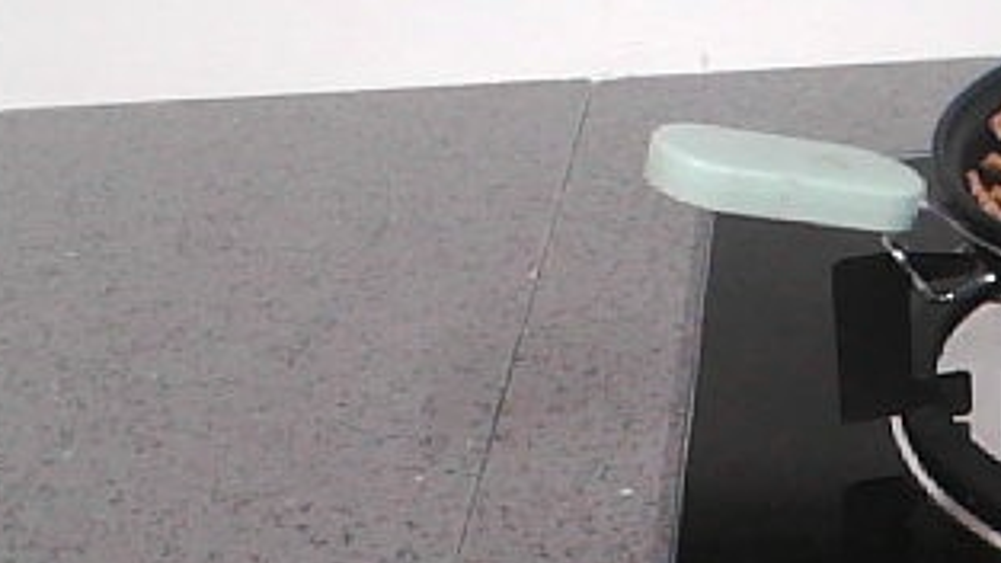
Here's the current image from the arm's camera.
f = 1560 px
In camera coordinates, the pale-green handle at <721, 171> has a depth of 13.1 in.
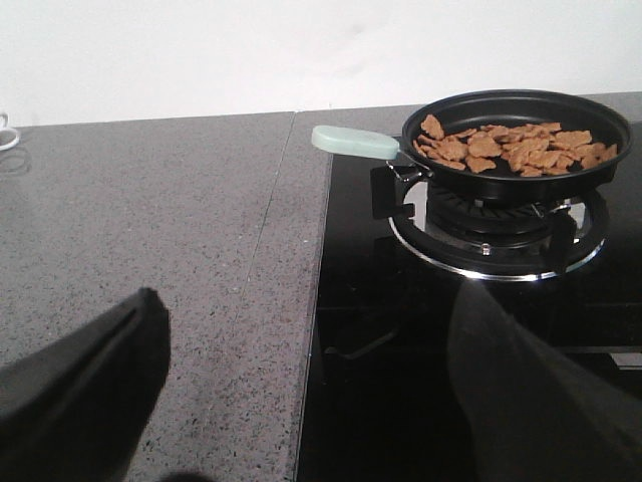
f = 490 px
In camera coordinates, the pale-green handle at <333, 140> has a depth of 13.0 in.
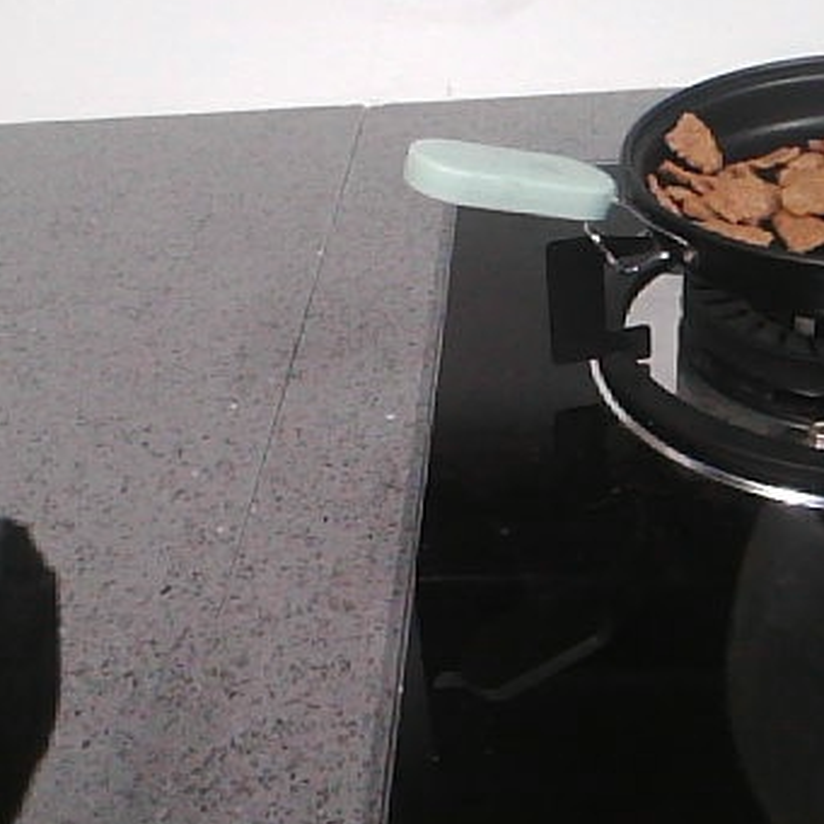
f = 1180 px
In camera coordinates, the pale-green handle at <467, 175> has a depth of 13.1 in.
